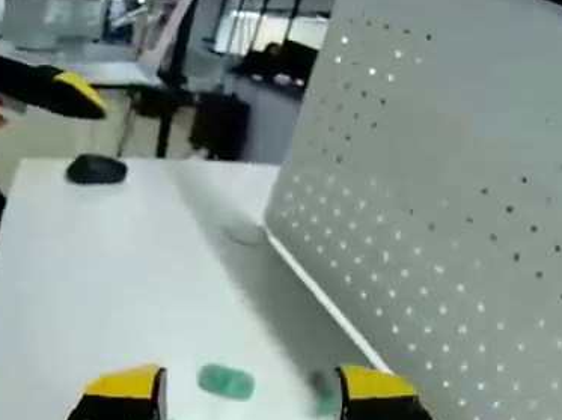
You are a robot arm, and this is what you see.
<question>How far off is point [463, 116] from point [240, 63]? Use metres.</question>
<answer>My estimate is 2.89 m.</answer>
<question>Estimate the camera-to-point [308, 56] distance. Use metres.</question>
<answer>I'd say 2.73 m.</answer>
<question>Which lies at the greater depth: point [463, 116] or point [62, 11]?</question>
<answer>point [62, 11]</answer>
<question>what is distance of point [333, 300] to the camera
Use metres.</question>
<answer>That's 0.35 m.</answer>
